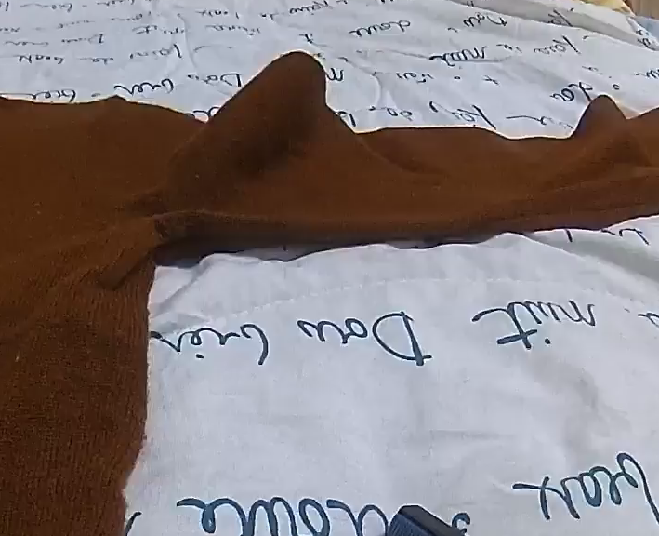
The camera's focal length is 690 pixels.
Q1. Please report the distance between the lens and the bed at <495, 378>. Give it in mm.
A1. 187 millimeters

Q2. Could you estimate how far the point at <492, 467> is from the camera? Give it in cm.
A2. 15.7 centimeters

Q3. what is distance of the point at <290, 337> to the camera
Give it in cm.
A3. 19.4 centimeters

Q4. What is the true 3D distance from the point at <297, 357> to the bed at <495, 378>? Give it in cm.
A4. 5.5 centimeters

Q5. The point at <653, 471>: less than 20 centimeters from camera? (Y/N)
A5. Y

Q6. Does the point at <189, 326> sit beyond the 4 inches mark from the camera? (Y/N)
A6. Y

